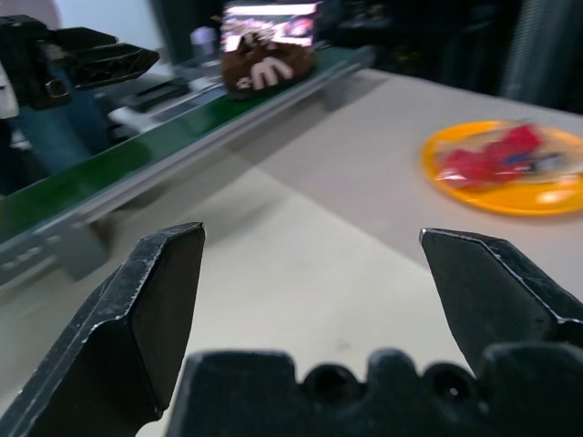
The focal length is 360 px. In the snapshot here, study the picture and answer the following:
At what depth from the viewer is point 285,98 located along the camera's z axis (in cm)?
49.5

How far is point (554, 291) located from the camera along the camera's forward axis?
6.3cm

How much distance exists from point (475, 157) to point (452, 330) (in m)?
0.369

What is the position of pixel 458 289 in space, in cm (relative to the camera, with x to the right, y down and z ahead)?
(4.1, 1.7, 8.5)

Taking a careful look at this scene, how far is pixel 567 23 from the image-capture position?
0.770 meters

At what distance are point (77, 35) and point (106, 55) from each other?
1.07 inches

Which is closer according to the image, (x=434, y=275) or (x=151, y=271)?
(x=151, y=271)

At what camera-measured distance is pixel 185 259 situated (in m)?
0.085

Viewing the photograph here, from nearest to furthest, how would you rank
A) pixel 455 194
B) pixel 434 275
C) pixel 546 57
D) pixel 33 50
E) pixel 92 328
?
pixel 92 328
pixel 434 275
pixel 33 50
pixel 455 194
pixel 546 57

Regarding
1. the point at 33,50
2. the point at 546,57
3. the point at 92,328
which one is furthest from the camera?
the point at 546,57

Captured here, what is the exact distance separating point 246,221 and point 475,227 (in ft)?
0.825

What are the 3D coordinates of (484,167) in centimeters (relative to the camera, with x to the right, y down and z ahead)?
(21.4, -5.5, 38.6)

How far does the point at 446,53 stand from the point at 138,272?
43.14 inches

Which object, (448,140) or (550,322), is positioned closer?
(550,322)

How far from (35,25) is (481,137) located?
48.3 cm

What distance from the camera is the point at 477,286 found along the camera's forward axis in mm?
77

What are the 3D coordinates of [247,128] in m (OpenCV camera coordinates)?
(-0.051, -0.115, 0.463)

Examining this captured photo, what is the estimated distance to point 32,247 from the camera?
1.054 feet

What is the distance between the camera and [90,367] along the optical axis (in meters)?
0.056

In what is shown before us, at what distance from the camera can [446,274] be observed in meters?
0.090

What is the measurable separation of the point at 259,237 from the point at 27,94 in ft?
0.800

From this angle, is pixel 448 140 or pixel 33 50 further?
pixel 448 140

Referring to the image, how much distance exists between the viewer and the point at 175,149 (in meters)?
0.402
